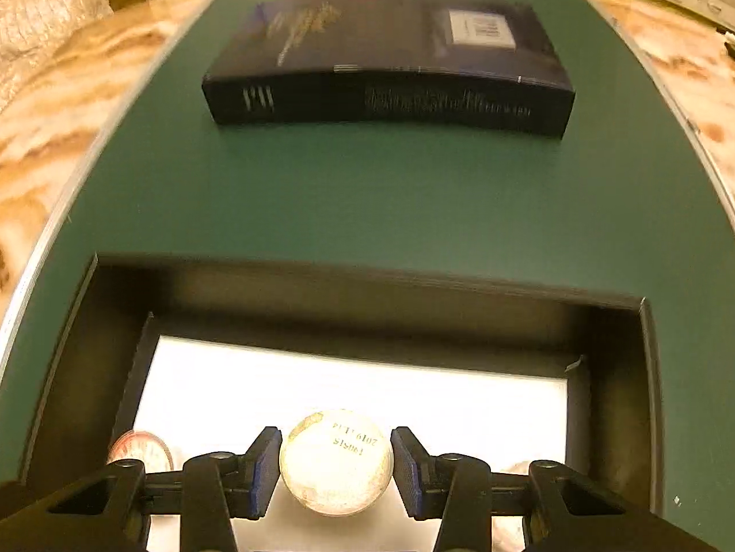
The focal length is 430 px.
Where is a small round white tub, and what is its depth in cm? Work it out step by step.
Location: (335, 462)
Edges: (332, 409), (340, 516)
Span in the image = sqrt((340 - 332)**2 + (516 - 409)**2) = 107 px
Physical span ~ 3.5 cm
Distance = focal length * physical span / span in the image = 430 * 3.5 / 107 = 14.1 cm
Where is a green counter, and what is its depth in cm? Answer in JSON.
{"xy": [396, 196], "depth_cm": 25.8}
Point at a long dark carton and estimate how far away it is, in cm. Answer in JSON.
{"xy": [388, 61], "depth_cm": 25.1}
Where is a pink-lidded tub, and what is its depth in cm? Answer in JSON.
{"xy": [144, 446], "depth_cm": 18.1}
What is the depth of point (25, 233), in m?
0.317
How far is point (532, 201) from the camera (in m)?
0.246
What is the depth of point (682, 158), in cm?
25.2
